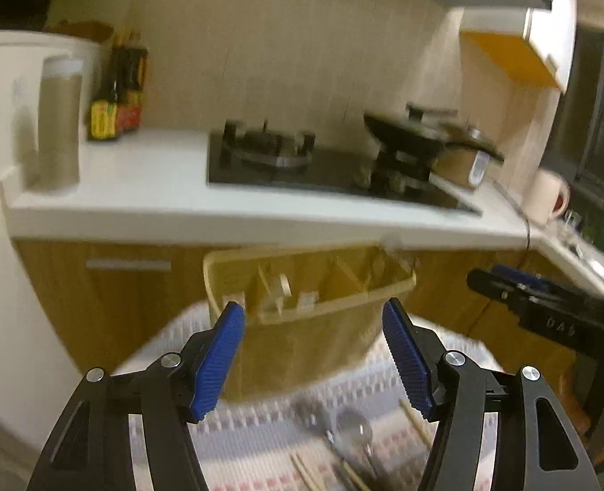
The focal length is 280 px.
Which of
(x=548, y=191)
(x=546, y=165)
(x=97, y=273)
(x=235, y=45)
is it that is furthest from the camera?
(x=546, y=165)

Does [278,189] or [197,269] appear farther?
[278,189]

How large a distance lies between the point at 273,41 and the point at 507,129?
1.261 meters

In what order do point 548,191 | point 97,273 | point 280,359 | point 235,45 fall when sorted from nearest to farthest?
point 280,359
point 97,273
point 235,45
point 548,191

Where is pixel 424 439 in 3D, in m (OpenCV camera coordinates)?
(0.135, 0.223, 0.233)

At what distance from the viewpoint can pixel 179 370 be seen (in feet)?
0.247

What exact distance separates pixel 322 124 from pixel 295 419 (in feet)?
2.914

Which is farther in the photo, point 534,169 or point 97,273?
point 534,169

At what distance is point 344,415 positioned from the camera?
25.6 cm

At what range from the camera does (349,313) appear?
0.710ft

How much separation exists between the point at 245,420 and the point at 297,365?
85 mm

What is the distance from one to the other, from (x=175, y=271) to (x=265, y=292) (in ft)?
0.686

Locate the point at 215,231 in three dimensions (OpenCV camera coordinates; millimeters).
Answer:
(-115, -18, 354)

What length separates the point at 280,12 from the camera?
62.5 centimetres

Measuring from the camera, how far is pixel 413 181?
27.98 inches

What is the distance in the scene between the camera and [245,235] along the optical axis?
37.1 cm

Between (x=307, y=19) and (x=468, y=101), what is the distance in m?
0.836

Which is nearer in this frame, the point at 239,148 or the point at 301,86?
the point at 239,148

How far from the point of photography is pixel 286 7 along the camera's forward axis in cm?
61.7

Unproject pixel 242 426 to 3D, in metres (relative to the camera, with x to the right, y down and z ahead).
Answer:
(-0.060, 0.180, 0.226)

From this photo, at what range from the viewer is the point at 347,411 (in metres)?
0.260

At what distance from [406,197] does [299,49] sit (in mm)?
589

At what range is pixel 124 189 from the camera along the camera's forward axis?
335mm
